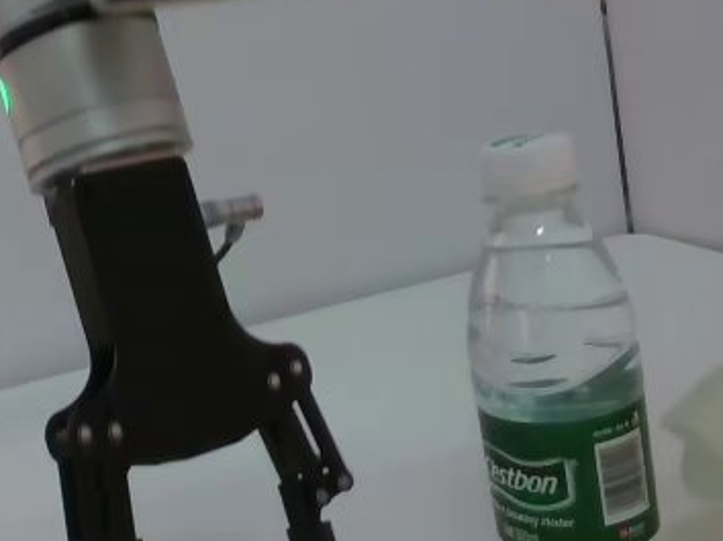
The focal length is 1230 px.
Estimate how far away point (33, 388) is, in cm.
88.7
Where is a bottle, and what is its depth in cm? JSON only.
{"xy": [560, 392], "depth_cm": 44.1}
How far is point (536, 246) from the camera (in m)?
0.440
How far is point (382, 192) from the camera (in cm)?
95.5
